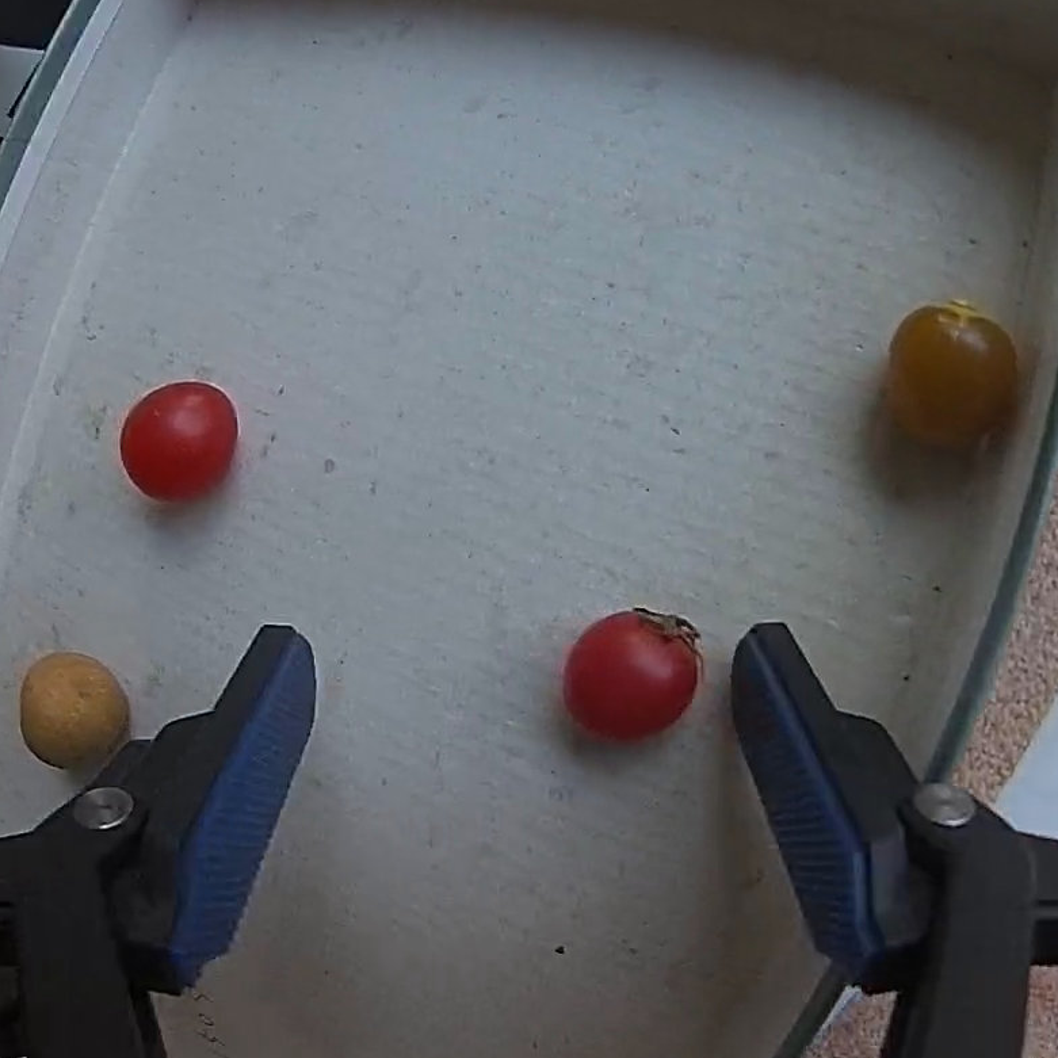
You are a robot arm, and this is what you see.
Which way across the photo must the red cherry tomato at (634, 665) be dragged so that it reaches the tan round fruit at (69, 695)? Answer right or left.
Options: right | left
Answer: left
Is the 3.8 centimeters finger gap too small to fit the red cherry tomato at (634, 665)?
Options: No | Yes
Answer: No
